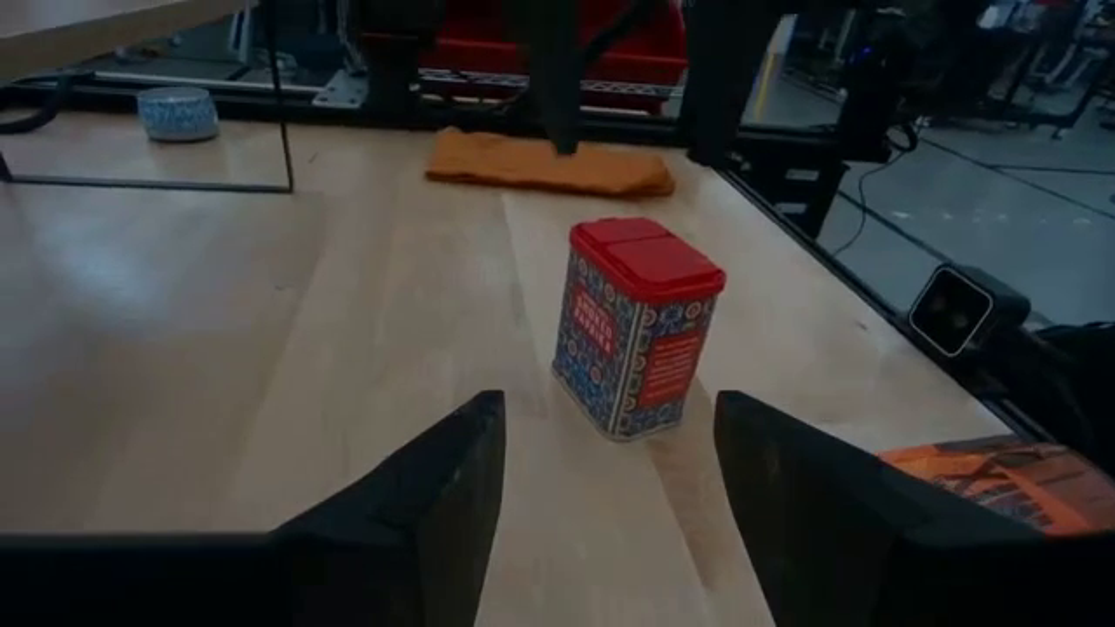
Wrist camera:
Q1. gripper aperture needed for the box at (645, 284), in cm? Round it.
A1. Something like 7 cm.

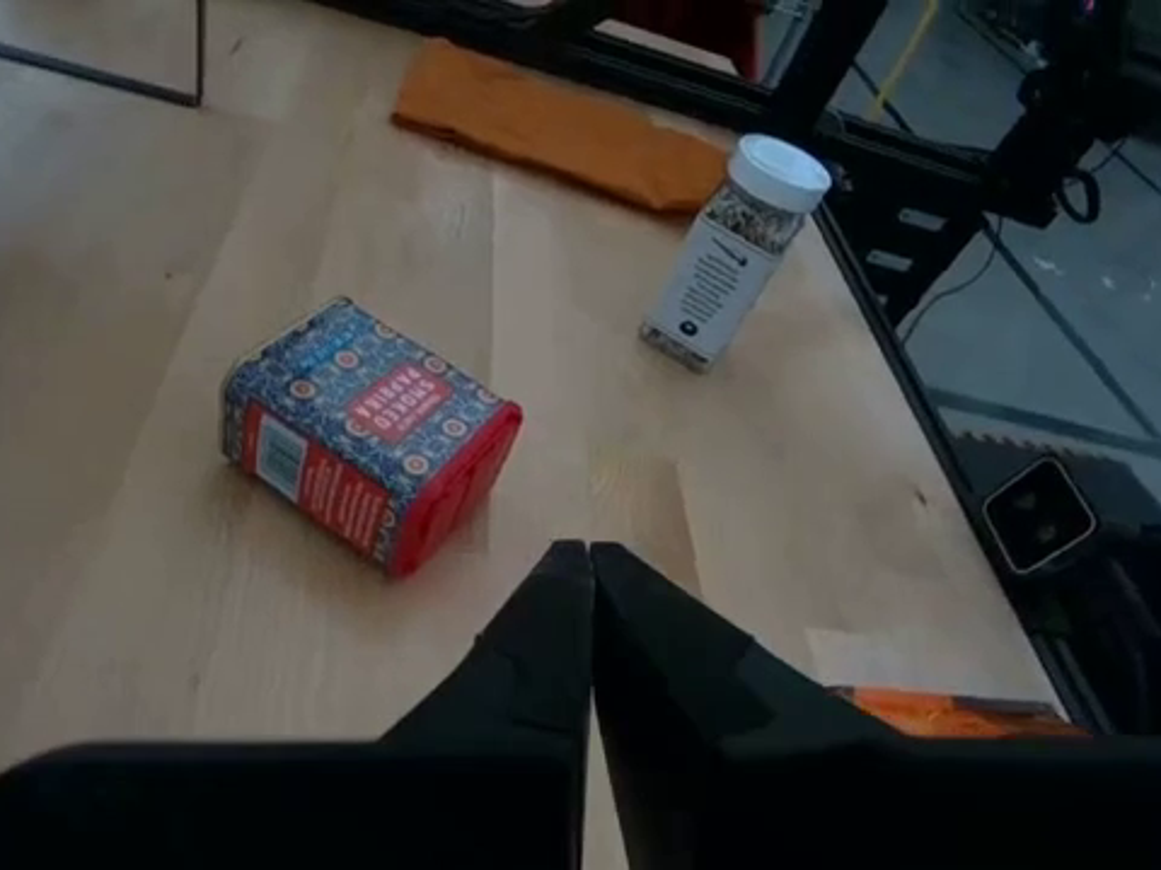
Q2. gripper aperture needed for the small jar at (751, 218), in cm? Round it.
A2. Something like 4 cm.

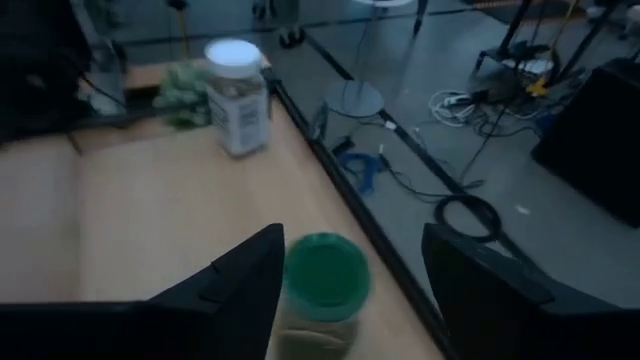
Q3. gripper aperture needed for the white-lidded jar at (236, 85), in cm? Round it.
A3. Something like 5 cm.

